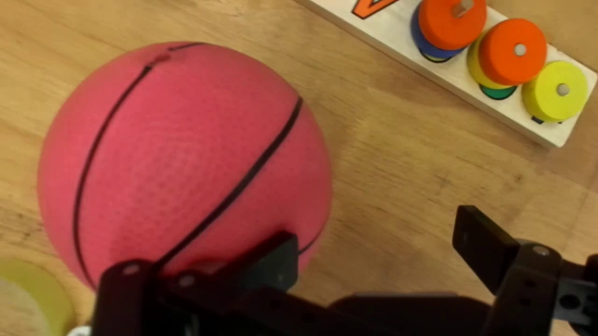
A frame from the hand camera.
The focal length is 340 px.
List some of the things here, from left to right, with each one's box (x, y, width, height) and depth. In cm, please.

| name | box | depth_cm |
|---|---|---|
| yellow wooden disc | [0, 259, 75, 77] | 19.4 |
| pink basketball | [38, 42, 294, 245] | 10.5 |
| wooden stacking toy board | [296, 0, 302, 147] | 19.3 |
| blue wooden disc | [411, 5, 54, 54] | 20.1 |
| orange wooden disc | [419, 0, 68, 50] | 18.7 |
| yellow round object | [467, 33, 45, 57] | 20.6 |
| orange wooden disc | [479, 19, 68, 66] | 19.2 |
| yellow round object | [522, 61, 66, 61] | 20.5 |

